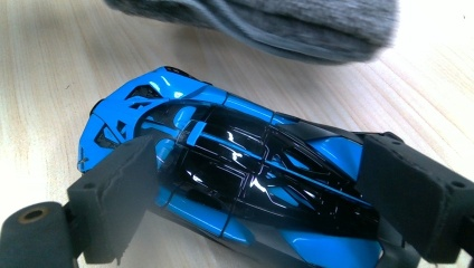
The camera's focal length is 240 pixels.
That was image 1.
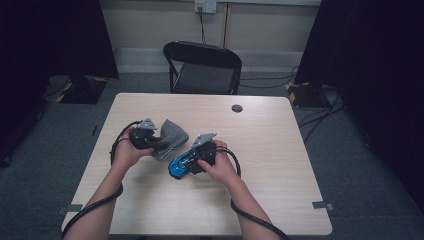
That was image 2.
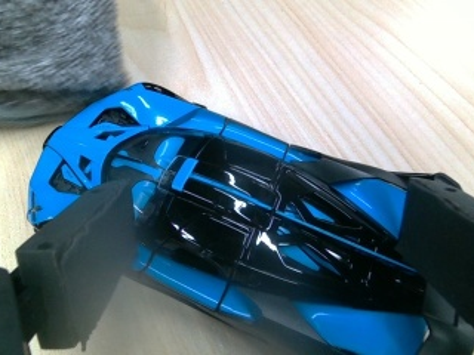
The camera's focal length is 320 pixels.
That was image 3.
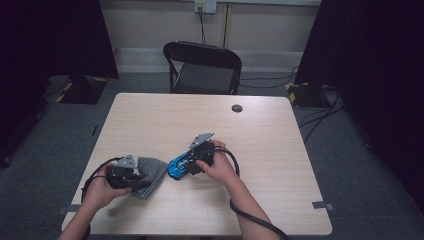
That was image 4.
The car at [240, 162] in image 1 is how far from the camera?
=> 99 mm
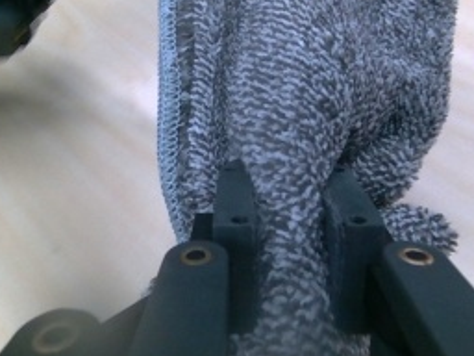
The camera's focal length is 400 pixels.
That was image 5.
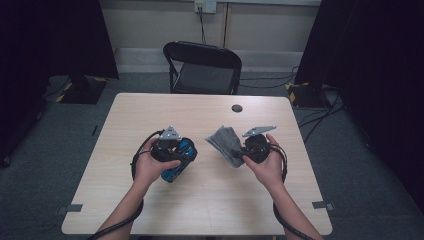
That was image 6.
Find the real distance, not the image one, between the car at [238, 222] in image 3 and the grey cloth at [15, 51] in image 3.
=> 109 mm
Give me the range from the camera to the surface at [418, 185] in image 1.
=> 63 mm
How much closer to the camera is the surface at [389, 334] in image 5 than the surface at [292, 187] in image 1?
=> 29 mm
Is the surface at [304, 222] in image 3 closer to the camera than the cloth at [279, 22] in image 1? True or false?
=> true
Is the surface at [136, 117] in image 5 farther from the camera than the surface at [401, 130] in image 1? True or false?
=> true
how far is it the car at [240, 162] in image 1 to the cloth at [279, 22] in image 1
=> 65 mm
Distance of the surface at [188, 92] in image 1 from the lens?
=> 119 mm
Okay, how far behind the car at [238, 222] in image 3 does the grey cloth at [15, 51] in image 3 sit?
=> 36 mm
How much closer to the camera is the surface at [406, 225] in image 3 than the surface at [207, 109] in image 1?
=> 32 mm
